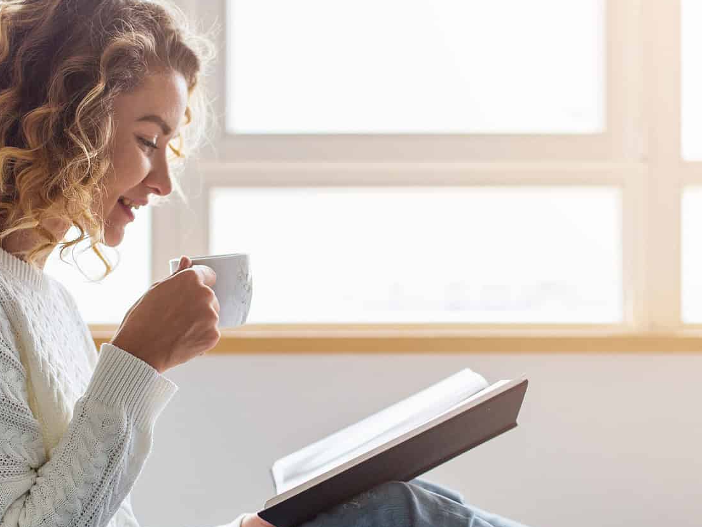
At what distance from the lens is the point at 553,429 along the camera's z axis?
207cm

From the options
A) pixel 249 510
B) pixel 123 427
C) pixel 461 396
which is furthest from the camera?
pixel 249 510

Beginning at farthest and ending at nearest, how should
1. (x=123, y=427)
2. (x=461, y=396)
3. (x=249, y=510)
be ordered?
1. (x=249, y=510)
2. (x=461, y=396)
3. (x=123, y=427)

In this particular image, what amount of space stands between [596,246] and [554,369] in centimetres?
31

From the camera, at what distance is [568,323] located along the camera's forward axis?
86.8 inches

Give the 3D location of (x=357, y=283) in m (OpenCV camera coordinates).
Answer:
(0.01, 0.04, 2.25)

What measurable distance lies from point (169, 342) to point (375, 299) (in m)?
1.18

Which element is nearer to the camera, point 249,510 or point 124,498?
point 124,498

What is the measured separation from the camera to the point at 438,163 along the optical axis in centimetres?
222

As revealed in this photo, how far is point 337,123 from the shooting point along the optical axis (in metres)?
2.26

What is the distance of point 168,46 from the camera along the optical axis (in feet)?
4.21

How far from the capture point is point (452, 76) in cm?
226

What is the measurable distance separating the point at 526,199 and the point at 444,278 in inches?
9.0

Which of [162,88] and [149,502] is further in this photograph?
[149,502]

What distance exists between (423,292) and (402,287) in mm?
45

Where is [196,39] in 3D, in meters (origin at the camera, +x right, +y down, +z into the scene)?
(-0.19, -0.27, 1.37)

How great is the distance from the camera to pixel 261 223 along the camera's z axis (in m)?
2.26

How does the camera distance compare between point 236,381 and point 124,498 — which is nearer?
point 124,498

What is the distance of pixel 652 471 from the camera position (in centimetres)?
205

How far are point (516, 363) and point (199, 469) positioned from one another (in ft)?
2.08

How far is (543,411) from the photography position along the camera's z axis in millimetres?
2071

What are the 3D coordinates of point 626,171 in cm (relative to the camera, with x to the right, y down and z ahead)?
(55, -18, 221)

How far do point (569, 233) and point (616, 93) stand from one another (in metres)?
0.29
